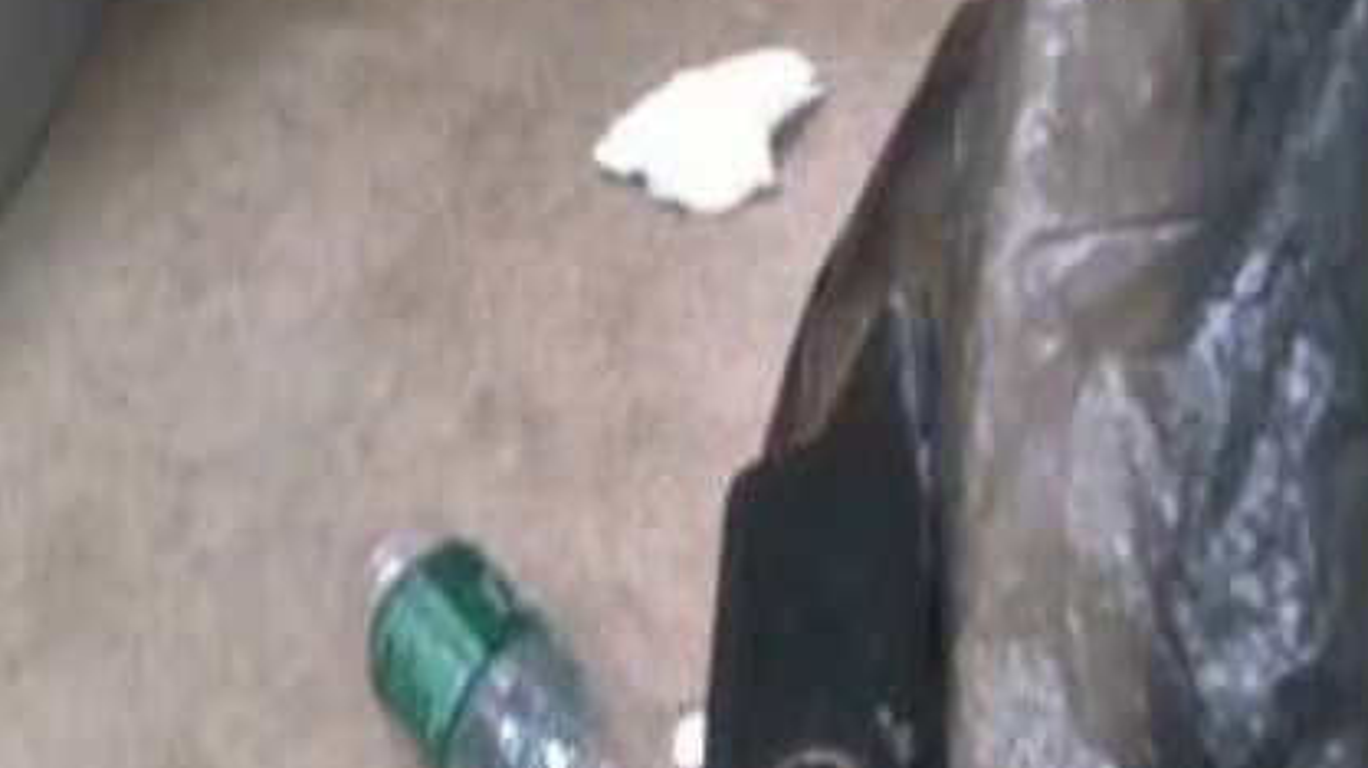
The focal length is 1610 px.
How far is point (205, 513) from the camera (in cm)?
71.4
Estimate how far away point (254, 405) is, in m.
0.76
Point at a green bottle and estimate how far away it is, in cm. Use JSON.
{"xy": [480, 687], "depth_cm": 57.0}
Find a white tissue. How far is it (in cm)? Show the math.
Location: (706, 126)
Opposite edges: (636, 183), (819, 73)
Span in pixels = √((819 - 636)² + (183 - 73)²) = 214 px
True span ≈ 11.4 cm
Depth = focal length × true span / span in pixels = 1610 × 11.4 / 214 = 85.8 cm
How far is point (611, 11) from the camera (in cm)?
97.7
